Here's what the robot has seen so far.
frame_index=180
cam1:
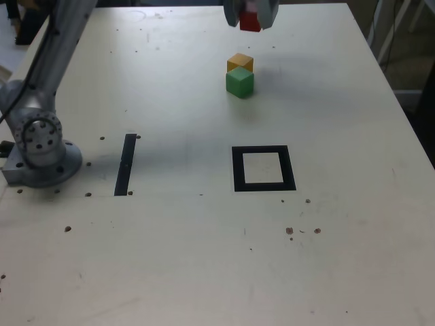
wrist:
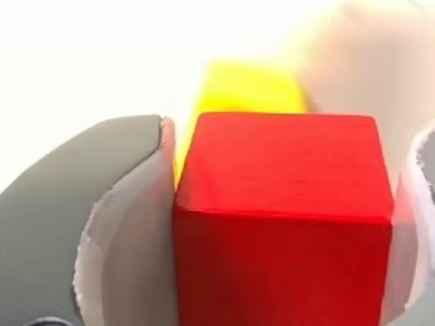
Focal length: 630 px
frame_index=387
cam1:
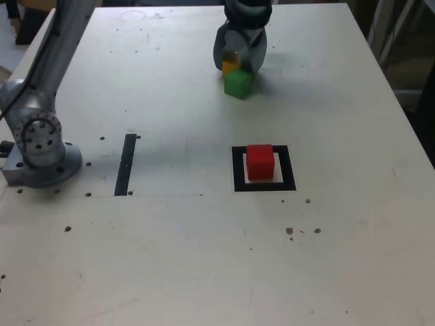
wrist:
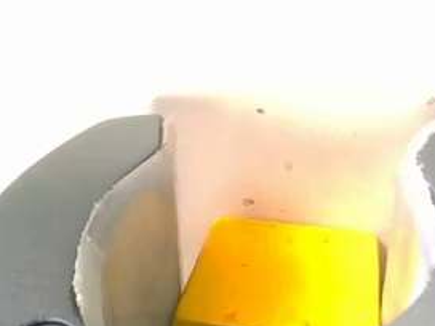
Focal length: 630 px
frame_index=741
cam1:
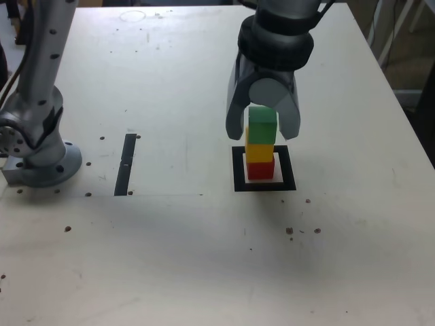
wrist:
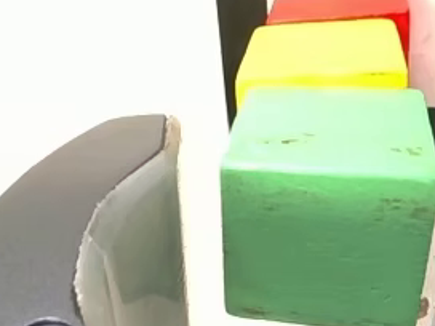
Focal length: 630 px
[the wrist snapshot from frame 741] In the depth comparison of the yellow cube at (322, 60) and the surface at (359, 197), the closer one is the surface at (359, 197).
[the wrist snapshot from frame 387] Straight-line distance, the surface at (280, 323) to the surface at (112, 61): 70 mm.
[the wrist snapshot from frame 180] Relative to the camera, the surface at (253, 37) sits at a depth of 243 mm.
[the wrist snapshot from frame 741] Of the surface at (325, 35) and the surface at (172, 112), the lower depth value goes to the surface at (325, 35).
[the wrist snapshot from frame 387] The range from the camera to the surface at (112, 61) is 144 mm.
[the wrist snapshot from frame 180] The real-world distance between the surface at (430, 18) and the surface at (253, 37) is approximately 65 mm.
